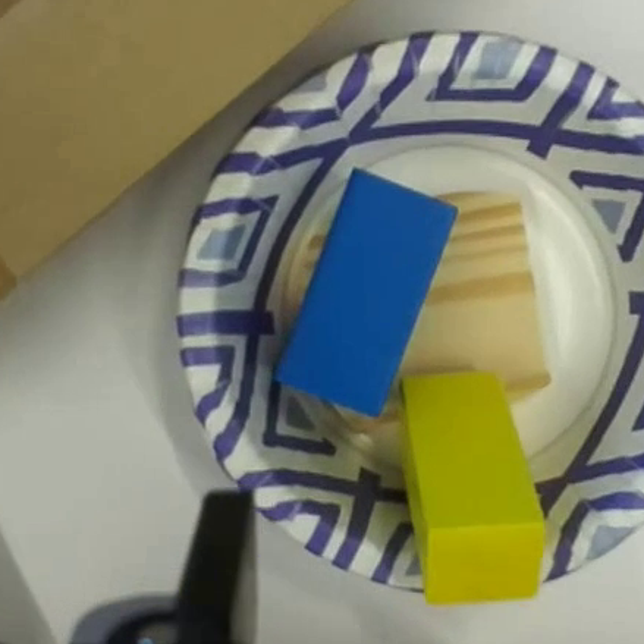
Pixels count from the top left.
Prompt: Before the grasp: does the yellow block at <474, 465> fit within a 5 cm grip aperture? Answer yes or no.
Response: yes

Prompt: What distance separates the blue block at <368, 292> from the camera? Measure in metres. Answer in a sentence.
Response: Seen from the camera, the blue block at <368, 292> lies at a depth of 0.280 m.

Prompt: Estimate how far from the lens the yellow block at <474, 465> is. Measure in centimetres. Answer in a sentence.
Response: The yellow block at <474, 465> sits 27.6 cm from the camera.

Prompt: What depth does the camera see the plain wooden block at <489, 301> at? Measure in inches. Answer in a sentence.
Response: The plain wooden block at <489, 301> sits 12.2 in from the camera.

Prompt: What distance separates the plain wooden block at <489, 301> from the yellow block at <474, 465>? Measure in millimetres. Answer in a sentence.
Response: From the plain wooden block at <489, 301> to the yellow block at <474, 465> it is 58 mm.

